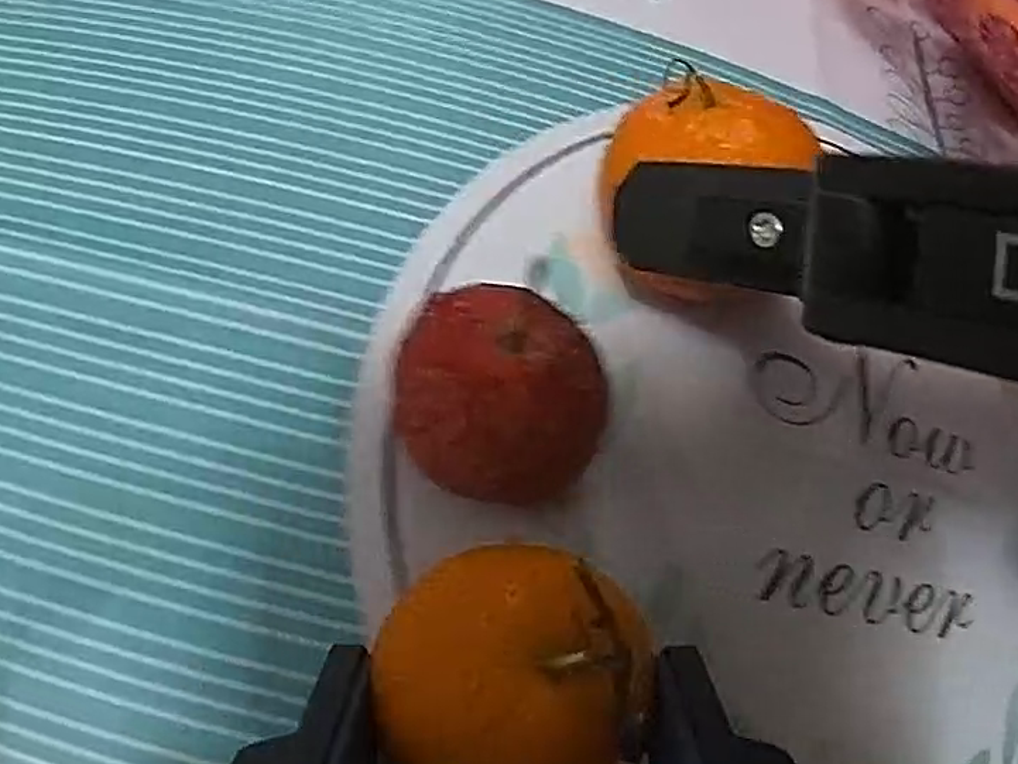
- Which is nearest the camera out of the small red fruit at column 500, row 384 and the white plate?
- The small red fruit
